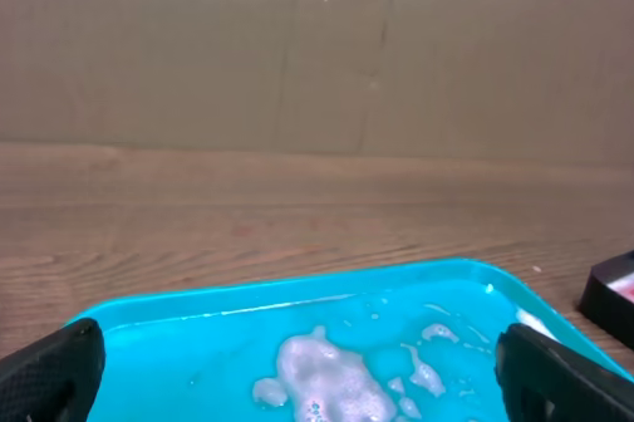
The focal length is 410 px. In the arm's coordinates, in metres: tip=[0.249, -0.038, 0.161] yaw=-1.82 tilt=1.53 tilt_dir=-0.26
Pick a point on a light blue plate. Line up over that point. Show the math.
Light blue plate: at (195, 339)
Spot straight below the gripper: below the picture
Error right in the picture ≈ -0.050 m
Error up in the picture ≈ 0.148 m
Picture right, in the arm's axes = (cos(yaw), sin(yaw)) = (cos(-1.82), sin(-1.82)) = (-0.247, -0.969)
Picture up, in the arm's axes = (-sin(yaw), cos(yaw)) = (0.969, -0.247)
Move = error right × picture right + error up × picture up = -0.050 × (-0.247, -0.969) + 0.148 × (0.969, -0.247) = (0.156, 0.012) m
Target = tip + move = (0.249, -0.038) + (0.156, 0.012) = (0.405, -0.026) m
Length of the move = √(0.156² + 0.012²) = 0.156 m
Lined up to begin with (within 0.02 m)? 0.156 ≥ 0.02, so no
